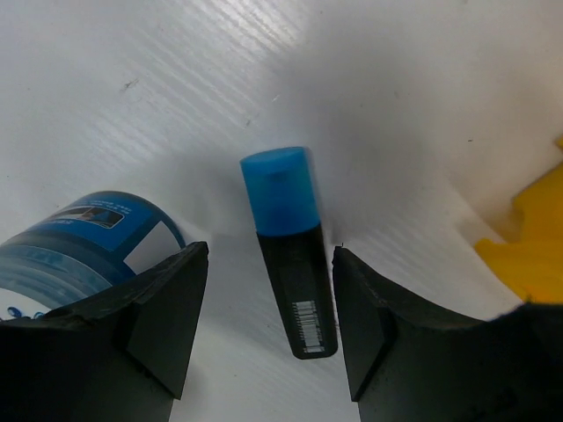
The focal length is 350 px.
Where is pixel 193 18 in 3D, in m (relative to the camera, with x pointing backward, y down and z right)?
(-0.126, -0.072, -0.032)

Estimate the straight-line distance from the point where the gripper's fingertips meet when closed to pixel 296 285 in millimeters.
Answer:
19

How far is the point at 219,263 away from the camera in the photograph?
16.6cm

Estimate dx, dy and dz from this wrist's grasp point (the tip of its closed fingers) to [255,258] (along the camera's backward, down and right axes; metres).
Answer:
(-0.014, 0.004, -0.006)

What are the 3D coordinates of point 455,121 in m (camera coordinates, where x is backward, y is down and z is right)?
(-0.134, -0.036, 0.068)

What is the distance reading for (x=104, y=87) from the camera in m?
0.138

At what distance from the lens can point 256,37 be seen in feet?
0.418

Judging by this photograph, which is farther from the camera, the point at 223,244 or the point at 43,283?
the point at 223,244

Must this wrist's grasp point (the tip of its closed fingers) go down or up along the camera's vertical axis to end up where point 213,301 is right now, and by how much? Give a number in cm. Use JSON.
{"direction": "down", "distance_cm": 2.8}

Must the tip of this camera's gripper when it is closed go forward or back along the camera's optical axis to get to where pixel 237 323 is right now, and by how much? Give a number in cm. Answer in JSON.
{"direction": "forward", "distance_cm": 3.0}

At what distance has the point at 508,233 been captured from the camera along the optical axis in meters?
0.150

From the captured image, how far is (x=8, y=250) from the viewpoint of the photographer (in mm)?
108

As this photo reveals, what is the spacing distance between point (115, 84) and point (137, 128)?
0.73 inches

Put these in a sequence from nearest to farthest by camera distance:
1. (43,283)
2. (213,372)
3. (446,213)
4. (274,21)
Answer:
(43,283) < (274,21) < (446,213) < (213,372)

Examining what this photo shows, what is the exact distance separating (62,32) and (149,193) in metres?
0.070

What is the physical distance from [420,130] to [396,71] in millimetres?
25

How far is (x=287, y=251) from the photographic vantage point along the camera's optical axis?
0.142 meters

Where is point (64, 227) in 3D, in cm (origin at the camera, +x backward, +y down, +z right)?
(-12.1, 0.5, -7.7)

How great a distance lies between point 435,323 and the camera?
0.217ft

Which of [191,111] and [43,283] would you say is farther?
[191,111]

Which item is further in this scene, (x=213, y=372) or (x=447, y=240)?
(x=213, y=372)

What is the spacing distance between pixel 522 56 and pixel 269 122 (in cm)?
9.5

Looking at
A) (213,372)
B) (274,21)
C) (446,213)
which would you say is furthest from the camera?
(213,372)

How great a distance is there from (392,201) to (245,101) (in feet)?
0.243

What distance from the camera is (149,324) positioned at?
8.7cm

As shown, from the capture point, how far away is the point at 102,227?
12.6cm

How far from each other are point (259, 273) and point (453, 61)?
0.120 m
